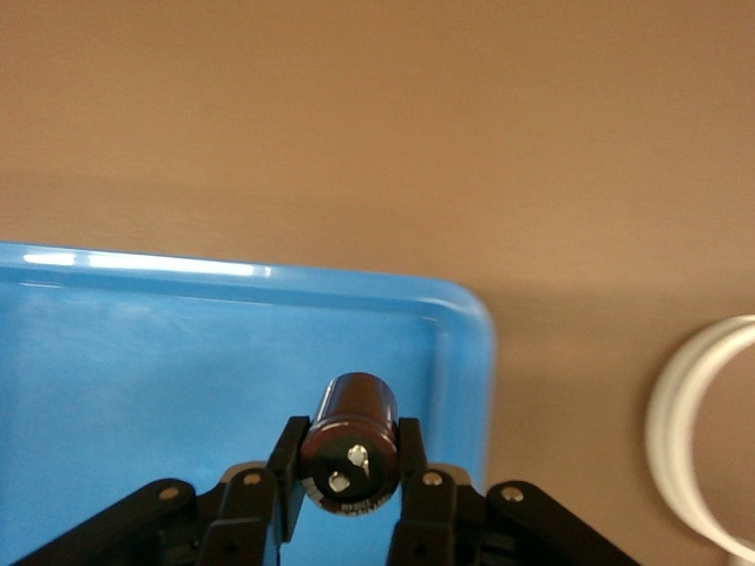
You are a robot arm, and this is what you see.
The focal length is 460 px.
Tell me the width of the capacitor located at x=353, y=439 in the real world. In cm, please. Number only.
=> 2.8
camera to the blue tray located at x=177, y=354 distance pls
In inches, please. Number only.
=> 11.1
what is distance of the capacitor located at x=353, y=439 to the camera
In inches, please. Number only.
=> 5.2
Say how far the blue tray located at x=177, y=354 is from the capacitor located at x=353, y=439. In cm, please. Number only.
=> 18.9
